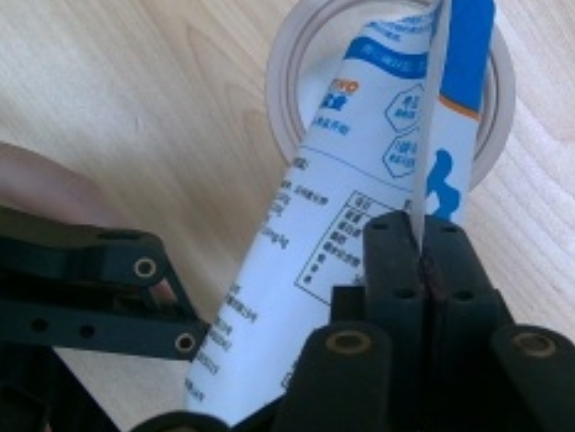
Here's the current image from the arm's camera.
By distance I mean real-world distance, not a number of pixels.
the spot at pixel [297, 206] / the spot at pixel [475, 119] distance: 4.9 centimeters
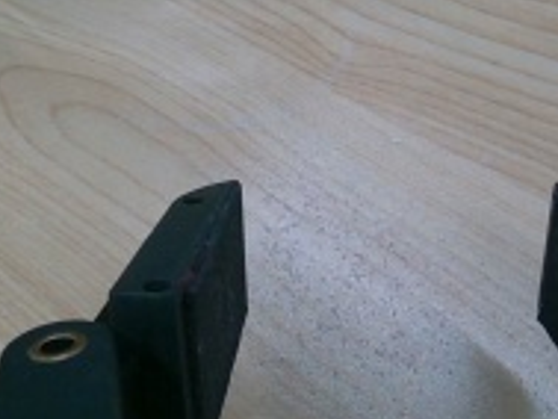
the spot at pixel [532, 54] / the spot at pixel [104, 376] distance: 14.0 centimeters
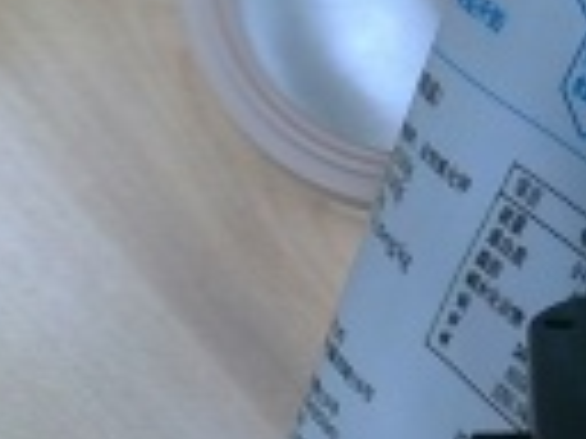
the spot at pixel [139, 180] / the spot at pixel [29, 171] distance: 2.7 centimeters
